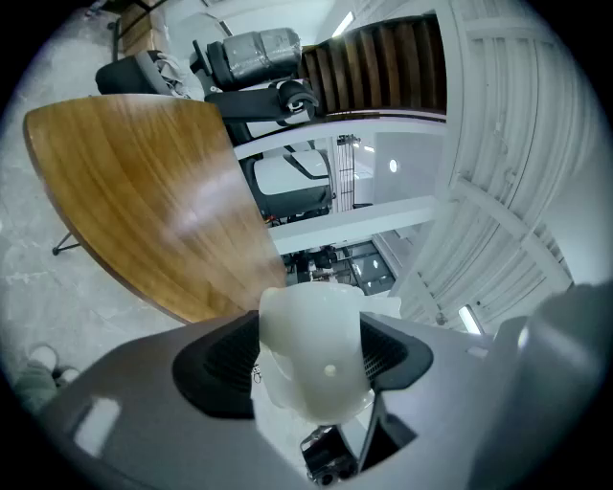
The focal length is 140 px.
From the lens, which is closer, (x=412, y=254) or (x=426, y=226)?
(x=426, y=226)

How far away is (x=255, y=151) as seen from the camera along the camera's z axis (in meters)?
1.059

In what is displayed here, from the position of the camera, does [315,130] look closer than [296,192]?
Yes

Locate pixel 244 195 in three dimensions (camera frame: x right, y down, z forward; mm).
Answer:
(-265, -207, 578)

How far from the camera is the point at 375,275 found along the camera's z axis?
7.076 metres

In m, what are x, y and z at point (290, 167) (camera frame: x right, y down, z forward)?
(-0.167, -0.826, 1.441)

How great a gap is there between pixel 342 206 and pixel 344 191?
78.3cm

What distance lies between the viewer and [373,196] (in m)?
7.415

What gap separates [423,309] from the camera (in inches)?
103.39

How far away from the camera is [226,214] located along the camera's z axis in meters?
0.405

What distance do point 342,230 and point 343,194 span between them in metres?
6.581

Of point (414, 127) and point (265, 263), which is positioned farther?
point (414, 127)

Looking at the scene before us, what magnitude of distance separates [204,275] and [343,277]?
25.218 feet

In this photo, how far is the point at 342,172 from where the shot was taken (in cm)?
675.7

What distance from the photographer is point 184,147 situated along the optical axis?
23.6 centimetres

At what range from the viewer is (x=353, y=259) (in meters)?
7.865

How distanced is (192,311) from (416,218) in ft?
6.672

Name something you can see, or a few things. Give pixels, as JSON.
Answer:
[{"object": "soap dish", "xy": [315, 349]}]
